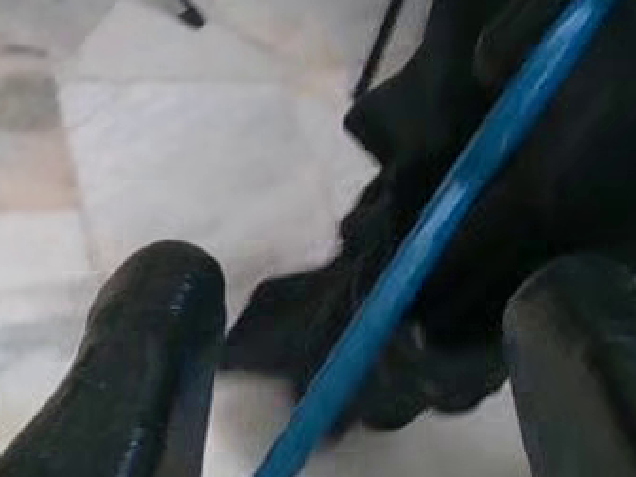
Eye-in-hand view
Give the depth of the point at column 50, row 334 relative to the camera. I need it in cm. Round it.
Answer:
Roughly 88 cm.
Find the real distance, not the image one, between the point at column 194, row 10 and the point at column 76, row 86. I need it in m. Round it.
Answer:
I get 0.21 m.
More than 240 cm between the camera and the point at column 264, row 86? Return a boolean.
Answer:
false
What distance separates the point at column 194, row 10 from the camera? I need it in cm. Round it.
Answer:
115 cm or so.
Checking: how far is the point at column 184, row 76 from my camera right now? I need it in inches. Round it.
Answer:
Somewhere near 44 in.
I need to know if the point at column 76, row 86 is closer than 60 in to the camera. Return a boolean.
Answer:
true
